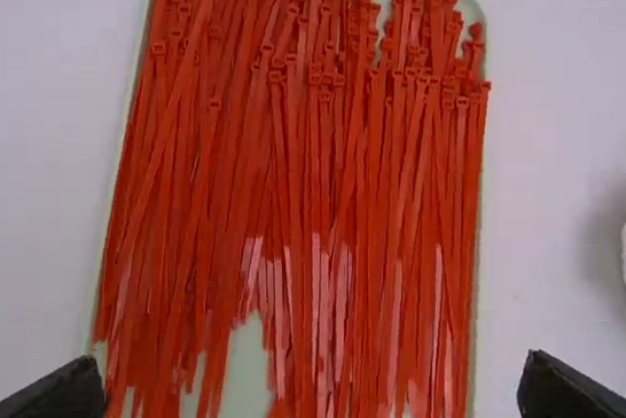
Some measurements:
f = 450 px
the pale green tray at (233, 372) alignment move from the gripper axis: 5.1 centimetres to the left / 15.0 centimetres down
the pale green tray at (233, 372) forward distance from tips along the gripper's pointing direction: 14.9 centimetres
